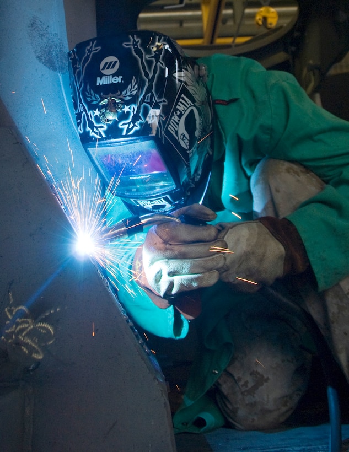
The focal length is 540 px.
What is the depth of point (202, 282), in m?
0.845
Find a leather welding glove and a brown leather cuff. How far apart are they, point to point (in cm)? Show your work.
Leather welding glove: at (182, 253), depth: about 84.3 cm
Brown leather cuff: at (289, 243), depth: about 86.3 cm
Difference across the image: about 17.2 cm
Depth difference = 86.3 - 84.3 = 2.0 cm
Total distance = sqrt(difference across the image^2 + depth difference^2) = sqrt(17.2^2 + 2.0^2) = 17.3 cm
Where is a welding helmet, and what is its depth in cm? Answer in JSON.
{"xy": [143, 118], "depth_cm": 91.0}
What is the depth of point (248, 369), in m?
1.051
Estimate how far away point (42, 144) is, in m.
0.921
